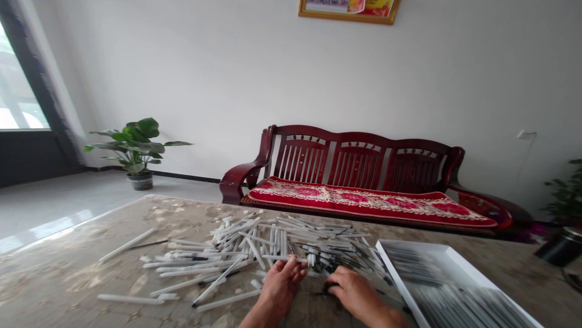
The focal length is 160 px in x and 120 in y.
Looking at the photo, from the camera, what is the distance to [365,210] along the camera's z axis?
0.902 meters

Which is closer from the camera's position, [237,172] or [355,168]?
[237,172]

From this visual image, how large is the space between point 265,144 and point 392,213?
1157 millimetres

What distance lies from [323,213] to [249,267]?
20.92 inches

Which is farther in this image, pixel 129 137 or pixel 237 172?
pixel 129 137

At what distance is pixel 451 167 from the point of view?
1.202 m

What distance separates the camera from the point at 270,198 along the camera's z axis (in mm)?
989

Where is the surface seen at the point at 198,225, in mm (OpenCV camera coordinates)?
(-308, 275, 572)

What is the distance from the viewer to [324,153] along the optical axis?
4.515 ft

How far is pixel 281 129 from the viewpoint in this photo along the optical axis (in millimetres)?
1417

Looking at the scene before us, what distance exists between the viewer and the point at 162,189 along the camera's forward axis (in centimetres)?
175.3

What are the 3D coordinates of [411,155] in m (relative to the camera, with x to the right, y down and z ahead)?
(1.075, -0.099, 1.288)

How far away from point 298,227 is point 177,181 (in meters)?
1.920

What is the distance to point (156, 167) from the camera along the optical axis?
1701 millimetres

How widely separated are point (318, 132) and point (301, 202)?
0.812 meters

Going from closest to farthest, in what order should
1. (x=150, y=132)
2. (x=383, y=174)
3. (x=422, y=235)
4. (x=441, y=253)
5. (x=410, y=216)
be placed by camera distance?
(x=441, y=253)
(x=422, y=235)
(x=410, y=216)
(x=383, y=174)
(x=150, y=132)

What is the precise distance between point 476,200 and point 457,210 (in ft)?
0.525

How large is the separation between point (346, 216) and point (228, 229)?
59.1cm

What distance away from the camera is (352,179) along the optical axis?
136.9cm

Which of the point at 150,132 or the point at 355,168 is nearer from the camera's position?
the point at 355,168

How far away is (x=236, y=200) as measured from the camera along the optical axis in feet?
3.297

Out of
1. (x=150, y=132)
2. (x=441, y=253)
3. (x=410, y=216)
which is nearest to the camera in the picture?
(x=441, y=253)

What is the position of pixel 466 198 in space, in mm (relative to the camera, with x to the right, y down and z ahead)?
(1363, 358, 1066)
